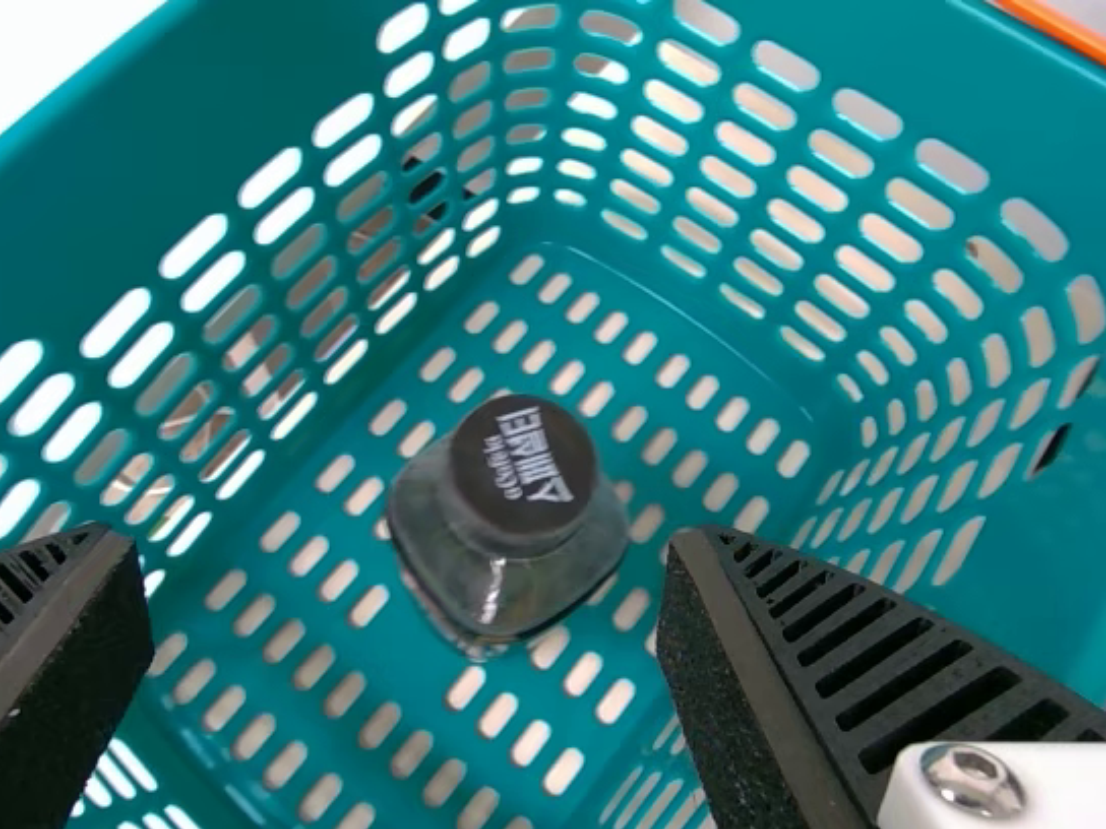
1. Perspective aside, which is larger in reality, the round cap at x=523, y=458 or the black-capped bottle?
black-capped bottle
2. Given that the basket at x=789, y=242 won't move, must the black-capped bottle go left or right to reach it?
right
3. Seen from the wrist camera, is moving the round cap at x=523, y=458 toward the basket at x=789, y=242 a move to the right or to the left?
right
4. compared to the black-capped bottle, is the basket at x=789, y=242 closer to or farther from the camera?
farther
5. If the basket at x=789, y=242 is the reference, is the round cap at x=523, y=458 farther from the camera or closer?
closer
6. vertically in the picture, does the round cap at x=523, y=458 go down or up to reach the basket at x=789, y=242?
up
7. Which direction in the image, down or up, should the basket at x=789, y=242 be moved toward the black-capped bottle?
down
